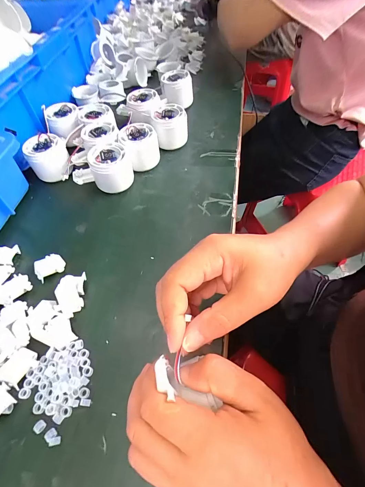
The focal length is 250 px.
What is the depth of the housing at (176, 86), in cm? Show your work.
Edges: (184, 69), (184, 109)
Physical size ≈ 7.4 cm
Apparent size = 109 − 69 = 40 px
Distance from the camera = focal length × physical size ÷ apparent size = 250 × 7.4 ÷ 40 = 46.2 cm
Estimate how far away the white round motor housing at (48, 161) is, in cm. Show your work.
Edges: (47, 133), (48, 183)
Physical size ≈ 7.5 cm
Apparent size = √((48 − 47)² + (183 − 133)²) = 50 px
Distance from the camera = focal length × physical size ÷ apparent size = 250 × 7.5 ÷ 50 = 37.5 cm
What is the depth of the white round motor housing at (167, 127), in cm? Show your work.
Edges: (169, 103), (169, 150)
Physical size ≈ 7.8 cm
Apparent size = 150 − 103 = 47 px
Distance from the camera = focal length × physical size ÷ apparent size = 250 × 7.8 ÷ 47 = 41.5 cm
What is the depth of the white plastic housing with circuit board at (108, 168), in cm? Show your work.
Edges: (102, 144), (119, 193)
Physical size ≈ 7.6 cm
Apparent size = √((119 − 102)² + (193 − 144)²) = 52 px
Distance from the camera = focal length × physical size ÷ apparent size = 250 × 7.6 ÷ 52 = 36.5 cm
